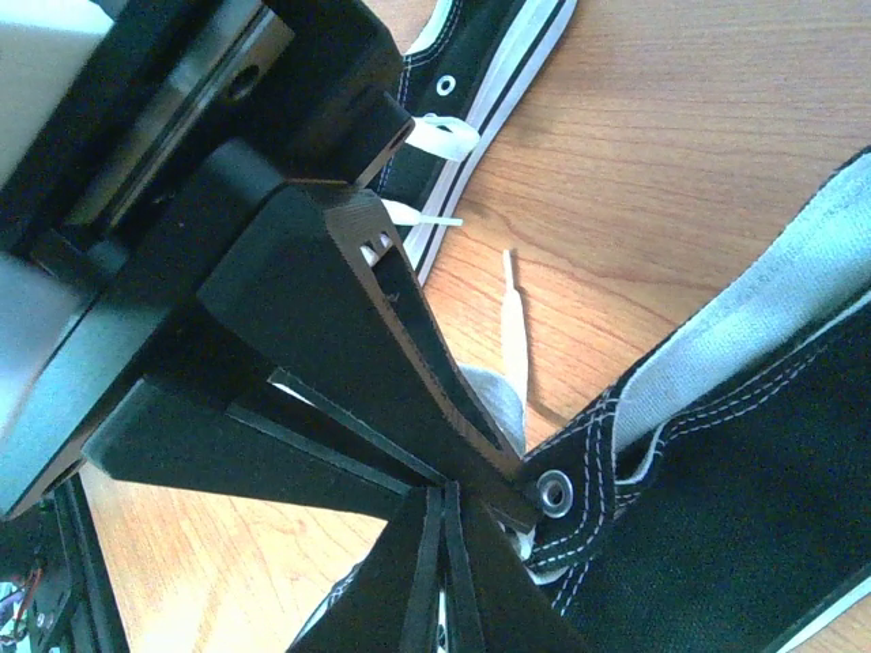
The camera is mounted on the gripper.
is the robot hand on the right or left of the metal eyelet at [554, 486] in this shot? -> Left.
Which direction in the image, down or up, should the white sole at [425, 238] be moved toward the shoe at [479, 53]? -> Up.
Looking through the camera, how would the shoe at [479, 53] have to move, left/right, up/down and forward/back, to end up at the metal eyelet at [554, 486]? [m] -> Right 0.008 m, down 0.152 m and back 0.107 m.
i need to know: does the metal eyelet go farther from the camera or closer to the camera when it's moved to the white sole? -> Farther.
